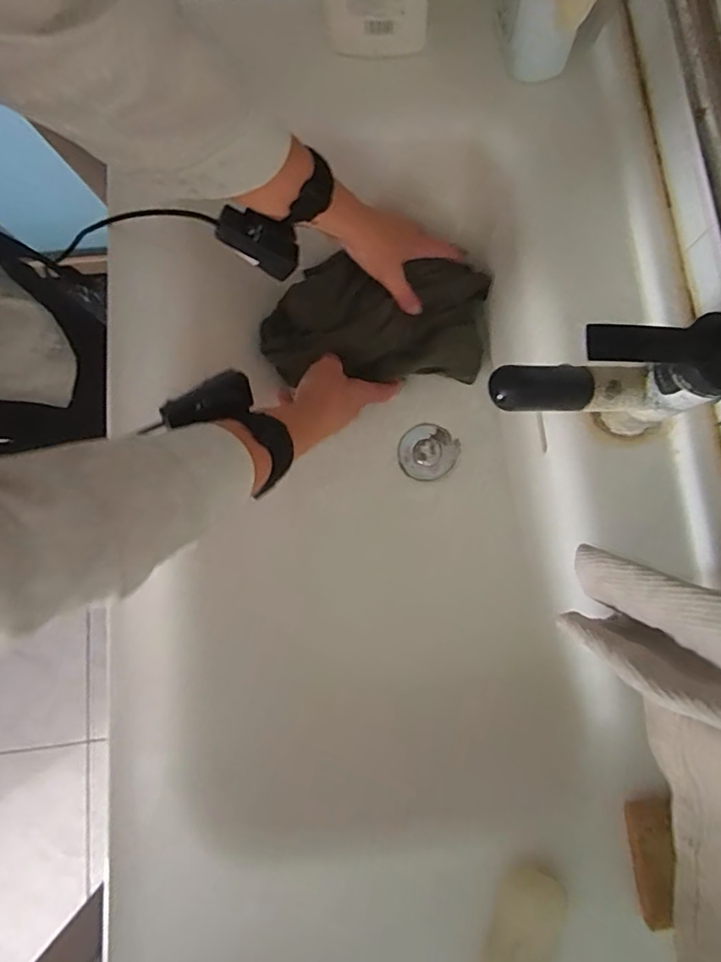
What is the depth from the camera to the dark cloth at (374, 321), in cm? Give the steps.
Opposite edges: (259, 326), (485, 323)
Physical span across the view ≈ 23.5 cm
Span in pixels = √((485 − 259)² + (326 − 323)²) = 226 px
Focal length ≈ 530 px
Depth = focal length × physical span / span in pixels = 530 × 23.5 / 226 = 55.1 cm
